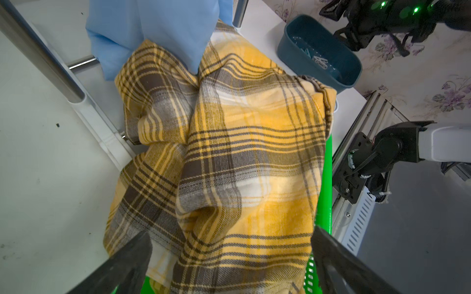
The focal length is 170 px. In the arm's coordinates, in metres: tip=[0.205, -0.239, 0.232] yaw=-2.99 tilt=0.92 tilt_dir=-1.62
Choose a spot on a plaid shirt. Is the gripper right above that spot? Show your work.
Plaid shirt: pixel (221, 188)
Going straight down, the gripper lands at: (215, 233)
Offset right in the picture: about 0.002 m
Offset up in the picture: about 0.036 m
Picture right, in the arm's axes = (cos(yaw), sin(yaw)) = (cos(-2.99), sin(-2.99)) = (-0.989, -0.151)
Picture up, in the arm's axes = (-sin(yaw), cos(yaw)) = (0.151, -0.989)
Move = offset right * picture right + offset up * picture up = 0.002 * (-0.989, -0.151) + 0.036 * (0.151, -0.989) = (0.003, -0.036) m
Goal = tip + move = (0.205, -0.239) + (0.003, -0.036) = (0.208, -0.275) m
Length of the move = sqrt(0.003^2 + (-0.036)^2) = 0.036 m
Lined up (within 0.02 m)? 0.036 >= 0.02, so no
